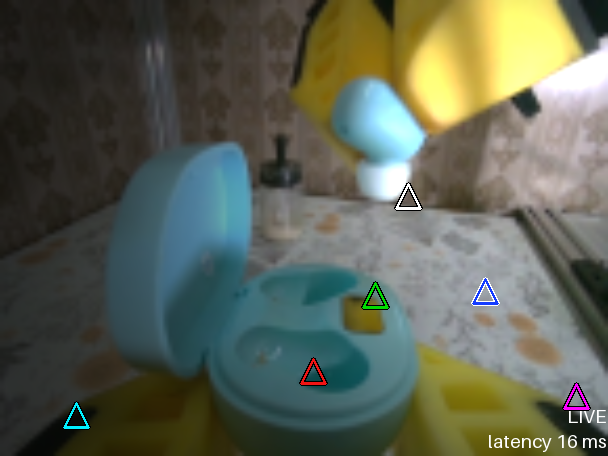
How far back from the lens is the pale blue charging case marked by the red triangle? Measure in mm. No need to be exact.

71 mm

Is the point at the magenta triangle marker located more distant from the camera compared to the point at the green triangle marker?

yes

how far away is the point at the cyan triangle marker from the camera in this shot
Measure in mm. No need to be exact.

59 mm

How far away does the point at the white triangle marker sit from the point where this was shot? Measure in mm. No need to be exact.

735 mm

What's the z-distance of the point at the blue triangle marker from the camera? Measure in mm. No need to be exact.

441 mm

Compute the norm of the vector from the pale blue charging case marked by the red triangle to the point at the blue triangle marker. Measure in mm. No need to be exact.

430 mm

